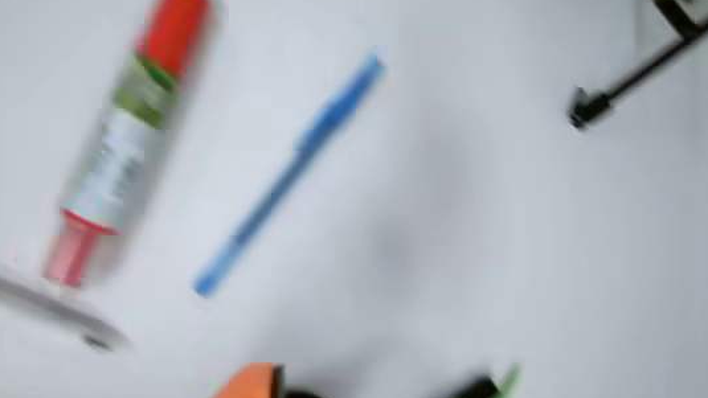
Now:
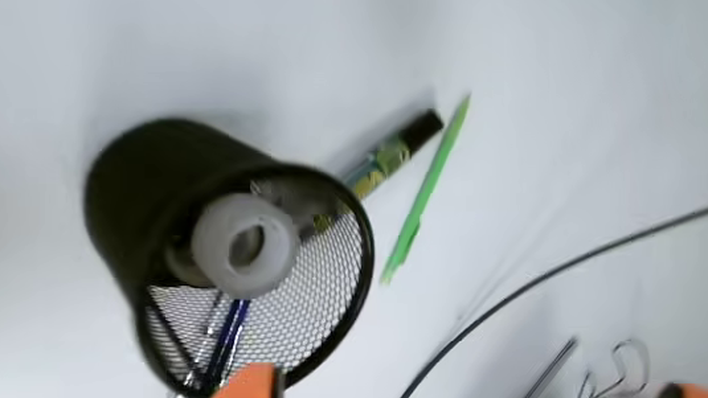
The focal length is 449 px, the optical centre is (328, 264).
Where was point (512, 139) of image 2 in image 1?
[554, 392]
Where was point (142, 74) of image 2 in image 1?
[276, 359]
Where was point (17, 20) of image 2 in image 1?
[205, 329]
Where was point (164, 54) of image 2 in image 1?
[295, 345]
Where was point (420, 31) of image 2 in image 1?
[485, 317]
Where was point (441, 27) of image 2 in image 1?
[502, 314]
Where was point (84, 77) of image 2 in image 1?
[236, 363]
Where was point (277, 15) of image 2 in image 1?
[380, 314]
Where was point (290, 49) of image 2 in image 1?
[385, 335]
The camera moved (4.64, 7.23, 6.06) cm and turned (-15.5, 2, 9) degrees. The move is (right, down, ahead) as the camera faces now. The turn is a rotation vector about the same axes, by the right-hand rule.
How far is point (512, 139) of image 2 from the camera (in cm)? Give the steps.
Same point in image 1: (554, 392)
Lens distortion: small
Without the rotation = (554, 392) rotated by (15.5, -2, -9) degrees = (536, 233)
Disparity in y = 233 − 139 = 94 px
Pixels from centre = 233 − 264 = -31 px
Depth = (focal length × move down − pixels from centre × move ahead) / disparity = (449 × 7.23 − (-31) × 6.06) / 94 = (3246.27 − (-187.86)) / 94 = 3434.13 / 94 = 36.5 cm
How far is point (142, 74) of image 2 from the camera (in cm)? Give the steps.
Same point in image 1: (276, 359)
Lens distortion: small
Without the rotation = (276, 359) rotated by (15.5, -2, -9) degrees = (267, 245)
Disparity in y = 245 − 74 = 171 px
Pixels from centre = 245 − 264 = -19 px
Depth = (focal length × move down − pixels from centre × move ahead) / disparity = (449 × 7.23 − (-19) × 6.06) / 171 = (3246.27 − (-115.14)) / 171 = 3361.41 / 171 = 19.7 cm
